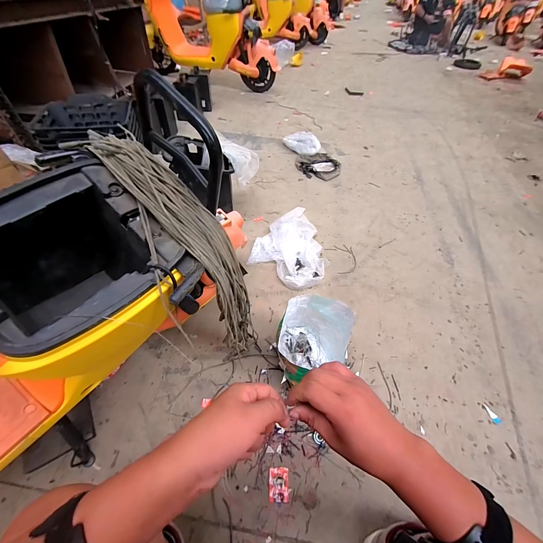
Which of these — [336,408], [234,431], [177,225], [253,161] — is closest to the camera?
[234,431]

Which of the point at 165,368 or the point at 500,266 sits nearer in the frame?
the point at 165,368

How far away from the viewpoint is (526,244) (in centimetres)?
135.1

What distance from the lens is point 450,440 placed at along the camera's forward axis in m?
0.757

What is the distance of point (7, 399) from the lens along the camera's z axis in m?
0.516

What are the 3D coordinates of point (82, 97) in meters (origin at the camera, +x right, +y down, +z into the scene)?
(-0.832, -0.765, 1.113)

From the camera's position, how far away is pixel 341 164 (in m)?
1.768

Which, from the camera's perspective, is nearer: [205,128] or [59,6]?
[205,128]

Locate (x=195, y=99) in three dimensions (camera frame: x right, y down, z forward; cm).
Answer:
(-60.6, -137.5, 201.5)

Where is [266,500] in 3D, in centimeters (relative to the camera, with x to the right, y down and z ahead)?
(-1.2, 58.8, 64.8)

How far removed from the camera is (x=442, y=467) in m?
0.248

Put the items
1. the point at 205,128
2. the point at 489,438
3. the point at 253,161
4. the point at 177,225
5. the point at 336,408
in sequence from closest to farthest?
the point at 336,408 → the point at 205,128 → the point at 177,225 → the point at 489,438 → the point at 253,161

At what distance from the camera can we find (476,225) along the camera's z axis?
4.806 feet

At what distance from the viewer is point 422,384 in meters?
0.851

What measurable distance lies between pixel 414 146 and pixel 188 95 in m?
1.810

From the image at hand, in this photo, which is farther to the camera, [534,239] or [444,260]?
[534,239]

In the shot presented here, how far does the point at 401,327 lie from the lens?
0.988 m

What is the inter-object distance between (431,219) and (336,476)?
4.544ft

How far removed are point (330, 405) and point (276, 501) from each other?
601 mm

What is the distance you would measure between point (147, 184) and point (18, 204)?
191 mm

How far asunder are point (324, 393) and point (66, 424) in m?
0.748

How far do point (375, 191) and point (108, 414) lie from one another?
1.680 metres

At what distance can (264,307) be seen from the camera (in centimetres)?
100.7
